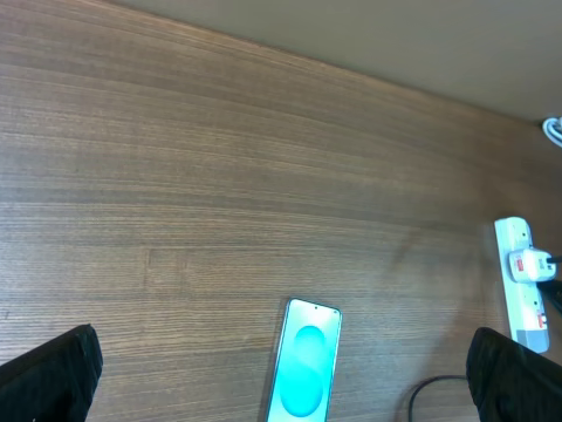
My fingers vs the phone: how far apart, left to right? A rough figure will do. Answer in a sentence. With respect to the gripper tips, the lateral displacement of the phone is 2 cm to the right.
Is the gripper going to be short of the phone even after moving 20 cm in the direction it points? Yes
